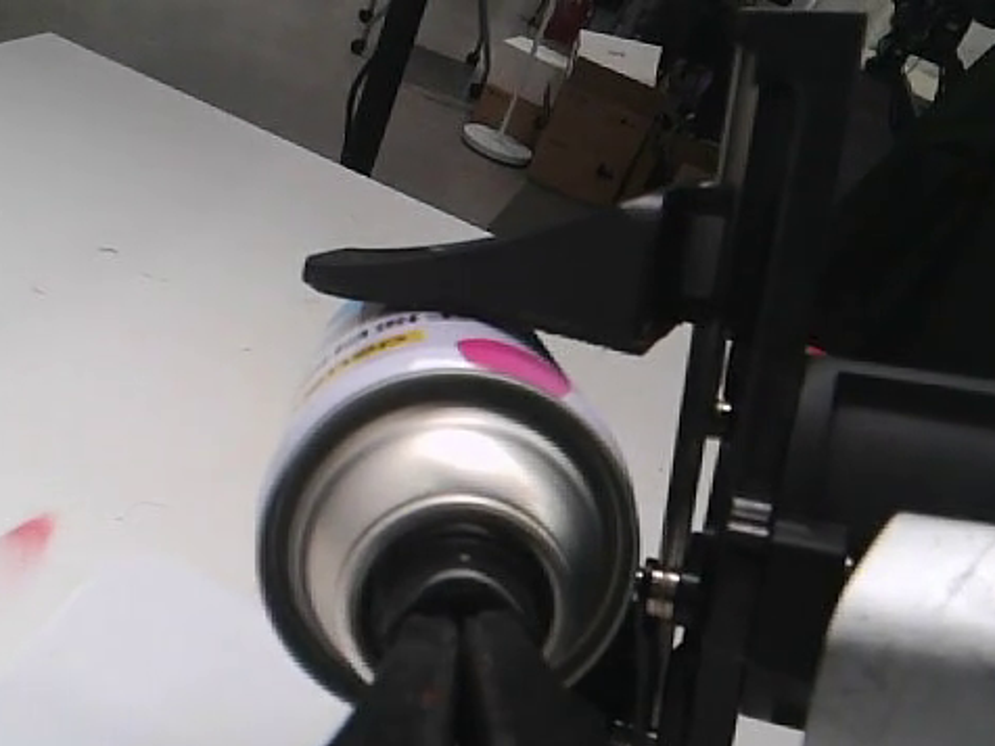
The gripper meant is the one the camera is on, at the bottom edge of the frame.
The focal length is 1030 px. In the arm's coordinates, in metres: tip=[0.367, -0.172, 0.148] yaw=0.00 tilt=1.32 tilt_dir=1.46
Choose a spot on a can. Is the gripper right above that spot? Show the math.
Can: pixel (446, 475)
Going straight down, the gripper lands: below the picture
Error right in the picture: about -0.005 m
Error up in the picture: about 0.036 m
Picture right, in the arm's axes = (cos(yaw), sin(yaw)) = (cos(0.00), sin(0.00)) = (1.000, 0.000)
Picture up, in the arm's axes = (-sin(yaw), cos(yaw)) = (0.000, 1.000)
Move = error right * picture right + error up * picture up = -0.005 * (1.000, 0.000) + 0.036 * (0.000, 1.000) = (-0.005, 0.036) m
Target = tip + move = (0.367, -0.172) + (-0.005, 0.036) = (0.362, -0.136) m
Distance to move = sqrt((-0.005)^2 + 0.036^2) = 0.036 m
Lined up (within 0.02 m)? 0.036 >= 0.02, so no
